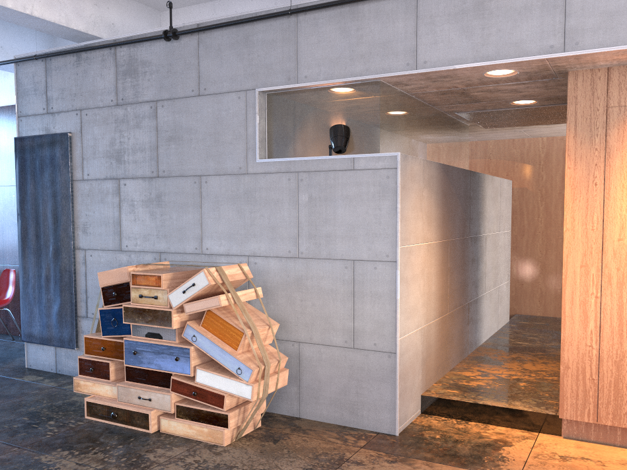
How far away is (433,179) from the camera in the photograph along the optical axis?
504cm

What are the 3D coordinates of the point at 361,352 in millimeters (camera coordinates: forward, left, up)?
(4526, -372, -920)

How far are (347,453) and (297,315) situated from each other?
3.94 feet

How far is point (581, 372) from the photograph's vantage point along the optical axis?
4179 millimetres

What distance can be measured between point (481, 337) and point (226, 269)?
3.55m

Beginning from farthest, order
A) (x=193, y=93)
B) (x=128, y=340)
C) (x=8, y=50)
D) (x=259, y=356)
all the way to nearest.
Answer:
(x=8, y=50) > (x=193, y=93) > (x=128, y=340) > (x=259, y=356)

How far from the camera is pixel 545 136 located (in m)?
7.80

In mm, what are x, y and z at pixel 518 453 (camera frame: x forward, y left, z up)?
(4016, -1448, -1543)

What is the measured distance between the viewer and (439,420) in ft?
15.4

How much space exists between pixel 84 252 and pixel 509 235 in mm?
5374

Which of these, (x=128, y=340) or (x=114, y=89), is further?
(x=114, y=89)

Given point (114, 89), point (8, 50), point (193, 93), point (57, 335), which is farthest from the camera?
point (8, 50)

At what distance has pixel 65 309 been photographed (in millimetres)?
6136

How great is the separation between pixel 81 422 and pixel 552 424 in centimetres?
374

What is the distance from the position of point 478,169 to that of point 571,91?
4782 millimetres

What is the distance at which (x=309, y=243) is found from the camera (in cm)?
472

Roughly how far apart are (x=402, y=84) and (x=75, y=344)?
417cm

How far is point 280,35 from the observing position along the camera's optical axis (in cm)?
478

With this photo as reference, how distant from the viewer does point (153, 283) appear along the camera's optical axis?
177 inches

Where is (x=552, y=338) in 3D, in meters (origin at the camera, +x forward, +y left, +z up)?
(6.98, -2.91, -1.26)

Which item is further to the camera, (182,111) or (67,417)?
(182,111)

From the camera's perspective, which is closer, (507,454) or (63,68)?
(507,454)

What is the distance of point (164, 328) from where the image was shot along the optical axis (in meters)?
4.59
